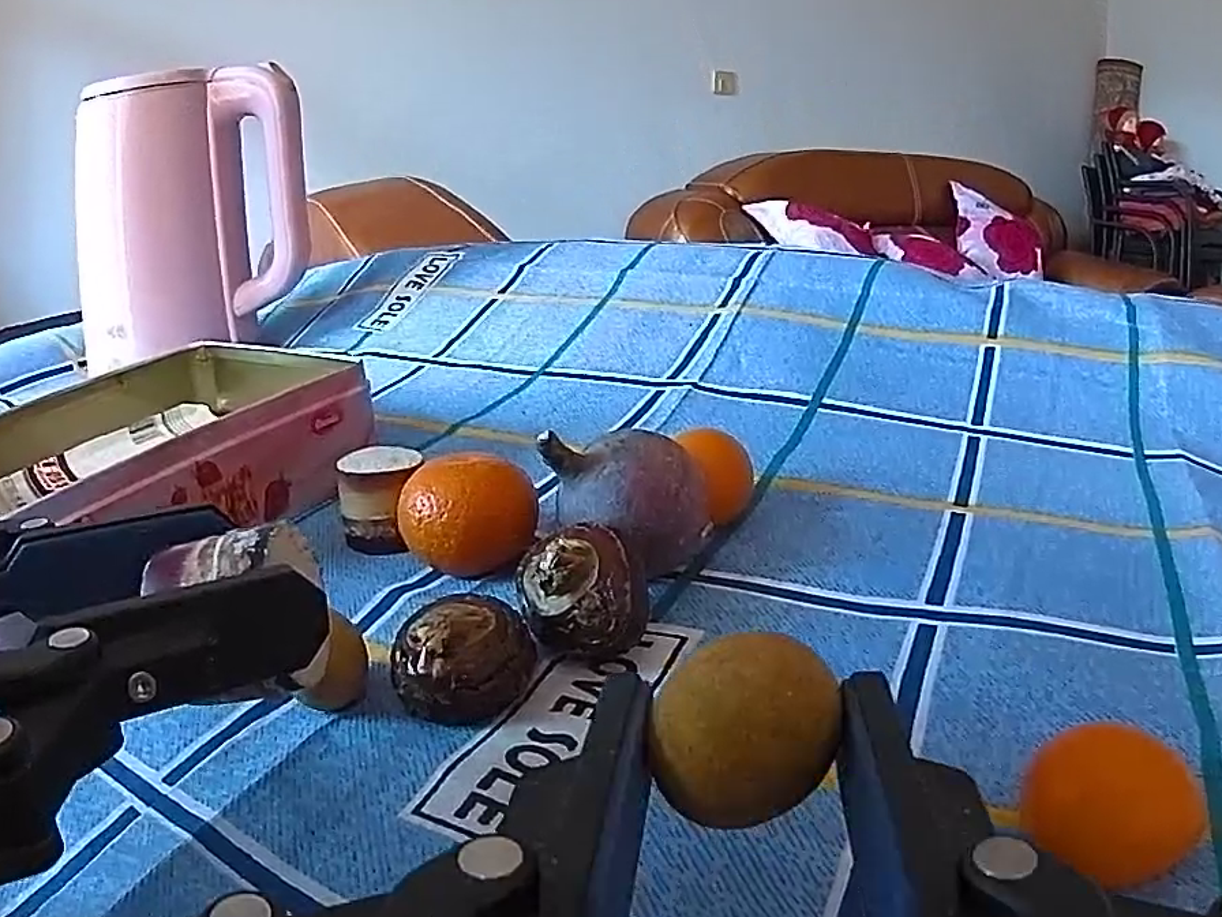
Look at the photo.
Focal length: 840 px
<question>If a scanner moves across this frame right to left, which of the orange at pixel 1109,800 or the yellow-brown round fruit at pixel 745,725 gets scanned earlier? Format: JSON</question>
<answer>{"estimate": "the orange"}</answer>
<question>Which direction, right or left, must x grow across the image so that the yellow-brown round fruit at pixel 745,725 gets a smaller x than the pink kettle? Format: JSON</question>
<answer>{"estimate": "left"}</answer>
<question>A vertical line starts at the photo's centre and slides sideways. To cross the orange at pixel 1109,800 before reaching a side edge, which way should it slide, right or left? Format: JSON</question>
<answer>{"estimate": "right"}</answer>
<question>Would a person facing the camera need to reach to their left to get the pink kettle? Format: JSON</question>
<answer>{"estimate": "no"}</answer>
